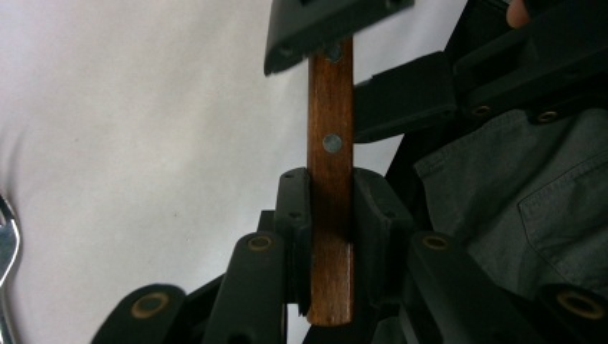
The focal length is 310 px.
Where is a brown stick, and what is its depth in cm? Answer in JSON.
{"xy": [330, 75], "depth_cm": 8.6}
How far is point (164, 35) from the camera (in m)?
0.148
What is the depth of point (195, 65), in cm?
15.1
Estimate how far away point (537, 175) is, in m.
0.228
